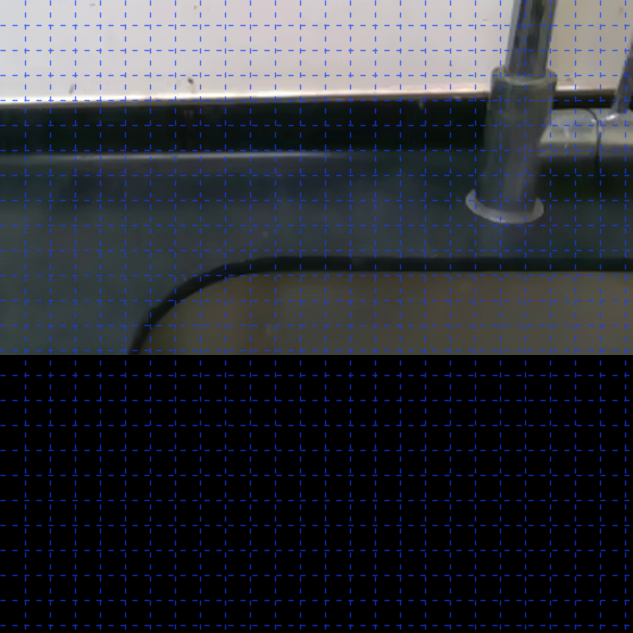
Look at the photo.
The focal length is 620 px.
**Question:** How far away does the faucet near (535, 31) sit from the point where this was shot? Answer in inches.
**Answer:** 14.8 inches

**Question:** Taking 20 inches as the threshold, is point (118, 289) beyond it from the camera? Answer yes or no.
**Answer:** no

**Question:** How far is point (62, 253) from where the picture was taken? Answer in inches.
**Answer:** 15.3 inches

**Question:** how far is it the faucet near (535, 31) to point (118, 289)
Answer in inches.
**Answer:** 11.3 inches

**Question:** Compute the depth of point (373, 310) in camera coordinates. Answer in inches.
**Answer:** 15.8 inches

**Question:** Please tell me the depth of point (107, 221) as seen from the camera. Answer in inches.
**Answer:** 16.7 inches

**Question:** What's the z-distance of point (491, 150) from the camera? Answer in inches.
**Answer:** 16.2 inches

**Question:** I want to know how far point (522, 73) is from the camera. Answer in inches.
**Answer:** 15.2 inches

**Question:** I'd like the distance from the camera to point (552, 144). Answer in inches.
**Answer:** 15.9 inches

